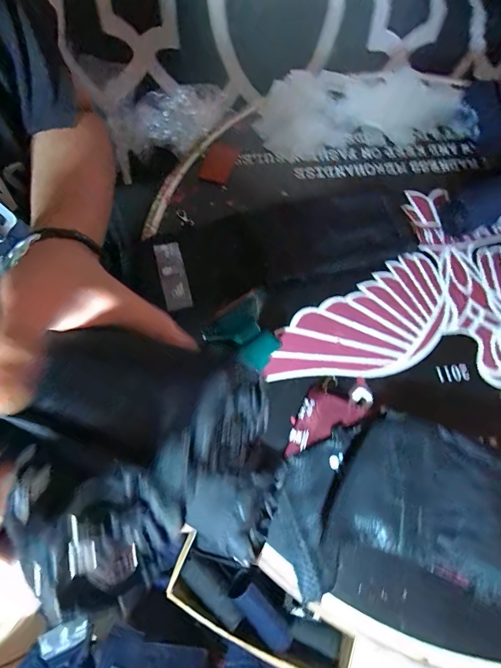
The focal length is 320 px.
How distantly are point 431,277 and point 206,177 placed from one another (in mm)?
410

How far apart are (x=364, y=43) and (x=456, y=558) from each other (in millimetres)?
1330

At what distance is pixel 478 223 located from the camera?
1.638ft

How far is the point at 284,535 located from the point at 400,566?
0.131 m

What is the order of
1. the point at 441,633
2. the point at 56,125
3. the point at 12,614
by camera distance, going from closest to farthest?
the point at 56,125 < the point at 441,633 < the point at 12,614

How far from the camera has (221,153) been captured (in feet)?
1.882

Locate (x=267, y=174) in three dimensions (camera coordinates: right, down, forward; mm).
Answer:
(31, -285, 573)

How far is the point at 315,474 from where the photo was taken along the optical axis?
377 mm

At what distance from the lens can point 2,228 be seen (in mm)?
254

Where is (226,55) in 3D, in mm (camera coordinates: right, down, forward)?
(-69, -807, 929)

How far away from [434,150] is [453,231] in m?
0.193

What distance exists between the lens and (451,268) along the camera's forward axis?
497 millimetres

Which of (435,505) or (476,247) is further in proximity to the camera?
(476,247)

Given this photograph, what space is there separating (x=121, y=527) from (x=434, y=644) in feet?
1.271

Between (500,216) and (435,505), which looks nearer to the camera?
(435,505)

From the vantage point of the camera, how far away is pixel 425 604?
13.49 inches

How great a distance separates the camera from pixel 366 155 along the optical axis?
587 mm

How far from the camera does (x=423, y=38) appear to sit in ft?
3.239

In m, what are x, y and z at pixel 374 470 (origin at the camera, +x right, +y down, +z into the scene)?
(0.141, 0.155, 0.363)

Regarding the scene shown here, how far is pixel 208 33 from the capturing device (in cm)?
91.9

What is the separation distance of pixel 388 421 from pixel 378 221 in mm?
321

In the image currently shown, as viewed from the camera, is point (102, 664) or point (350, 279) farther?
point (102, 664)

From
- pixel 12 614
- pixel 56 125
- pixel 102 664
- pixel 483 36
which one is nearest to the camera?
pixel 56 125
